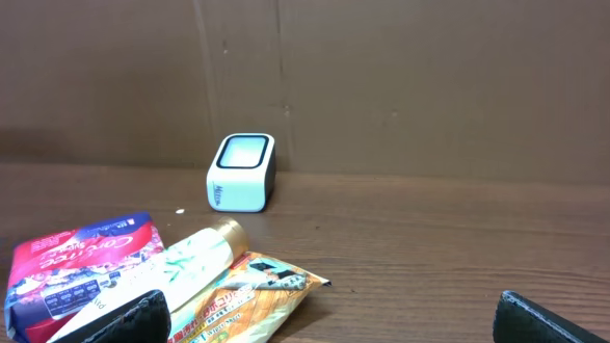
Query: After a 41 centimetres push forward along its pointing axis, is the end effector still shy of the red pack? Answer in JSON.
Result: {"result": false}
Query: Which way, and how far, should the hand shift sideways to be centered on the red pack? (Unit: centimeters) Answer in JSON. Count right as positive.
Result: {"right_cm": -24.7}
